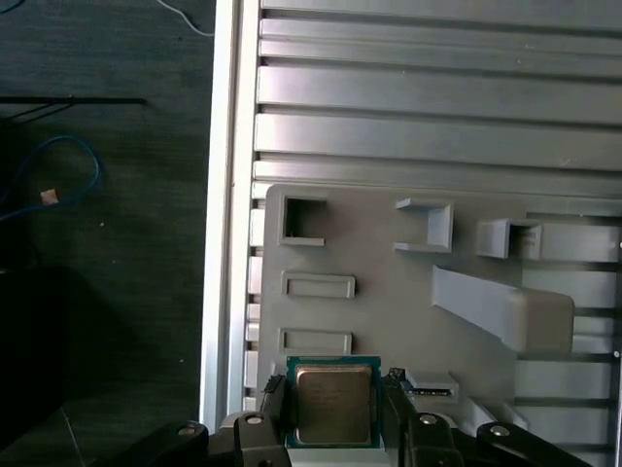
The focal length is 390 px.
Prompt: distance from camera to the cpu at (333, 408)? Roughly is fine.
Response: 148 mm

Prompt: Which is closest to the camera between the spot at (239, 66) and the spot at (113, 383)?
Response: the spot at (239, 66)

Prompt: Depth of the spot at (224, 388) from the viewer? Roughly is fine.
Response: 330 mm

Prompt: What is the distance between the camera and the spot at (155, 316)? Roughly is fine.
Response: 1162 mm

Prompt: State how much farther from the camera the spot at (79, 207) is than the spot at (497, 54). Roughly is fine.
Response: 838 mm

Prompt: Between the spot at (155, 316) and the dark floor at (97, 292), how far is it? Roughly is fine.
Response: 190 mm

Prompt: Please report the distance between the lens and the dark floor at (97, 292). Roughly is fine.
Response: 1162 mm

